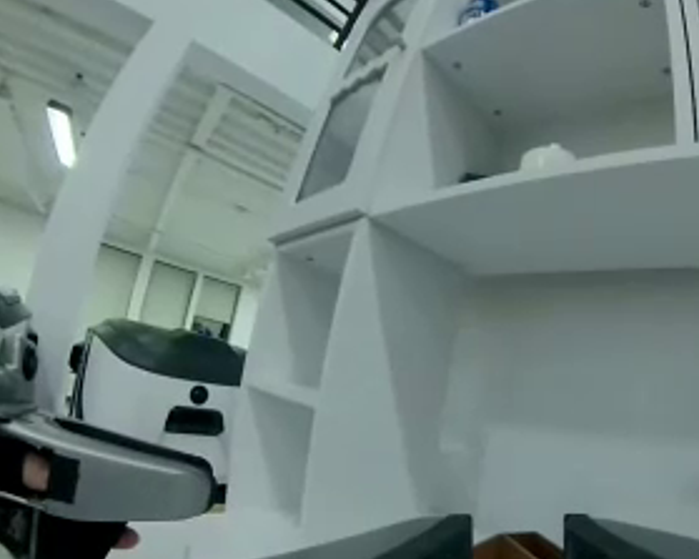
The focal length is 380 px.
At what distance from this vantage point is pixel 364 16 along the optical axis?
0.885 meters

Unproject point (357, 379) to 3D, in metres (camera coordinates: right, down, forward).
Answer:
(0.006, 0.131, 0.506)

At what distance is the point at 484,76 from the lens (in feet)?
1.975

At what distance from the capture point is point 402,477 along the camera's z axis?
1.727 ft

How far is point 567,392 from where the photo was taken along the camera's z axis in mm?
473

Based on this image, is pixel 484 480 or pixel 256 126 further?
pixel 256 126

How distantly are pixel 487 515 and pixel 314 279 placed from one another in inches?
21.20

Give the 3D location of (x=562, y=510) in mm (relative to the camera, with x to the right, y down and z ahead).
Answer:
(279, 334, 419)

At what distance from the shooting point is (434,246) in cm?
57.6

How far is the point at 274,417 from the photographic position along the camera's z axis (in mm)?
715

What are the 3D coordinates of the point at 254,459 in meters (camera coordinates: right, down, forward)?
(-0.190, 0.317, 0.689)

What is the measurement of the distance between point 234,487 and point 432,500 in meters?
0.362

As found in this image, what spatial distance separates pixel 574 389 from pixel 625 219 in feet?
0.902

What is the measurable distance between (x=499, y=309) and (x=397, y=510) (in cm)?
37.6

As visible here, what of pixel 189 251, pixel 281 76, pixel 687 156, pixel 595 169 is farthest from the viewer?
pixel 189 251

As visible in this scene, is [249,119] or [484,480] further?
[249,119]

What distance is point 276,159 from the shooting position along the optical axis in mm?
3044

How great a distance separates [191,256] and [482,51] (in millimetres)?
5680

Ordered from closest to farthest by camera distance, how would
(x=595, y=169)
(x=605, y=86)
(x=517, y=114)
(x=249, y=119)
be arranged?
(x=595, y=169)
(x=605, y=86)
(x=517, y=114)
(x=249, y=119)

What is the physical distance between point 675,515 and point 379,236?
1.787 feet

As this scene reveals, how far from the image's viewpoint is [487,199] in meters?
0.390

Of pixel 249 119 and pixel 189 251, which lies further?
pixel 189 251

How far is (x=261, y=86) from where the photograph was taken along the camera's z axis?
206.5 cm
